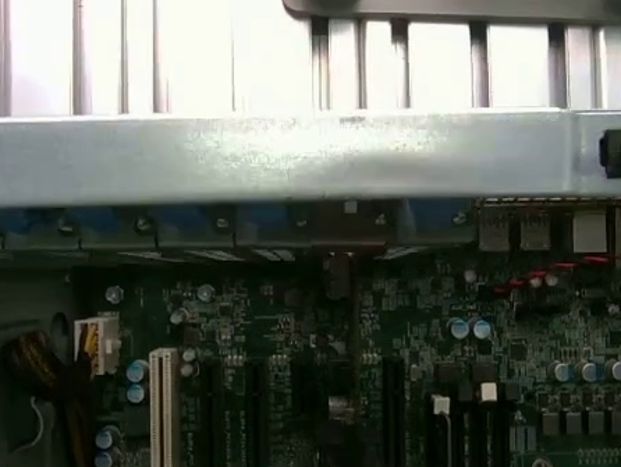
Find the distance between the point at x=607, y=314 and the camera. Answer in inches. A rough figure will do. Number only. 10
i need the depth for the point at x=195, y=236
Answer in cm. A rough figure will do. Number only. 14
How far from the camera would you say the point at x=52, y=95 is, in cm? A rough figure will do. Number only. 27
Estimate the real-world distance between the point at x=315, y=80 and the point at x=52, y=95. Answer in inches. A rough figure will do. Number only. 5
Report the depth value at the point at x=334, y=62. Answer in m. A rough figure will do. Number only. 0.28
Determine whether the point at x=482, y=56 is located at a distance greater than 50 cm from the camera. Nope.
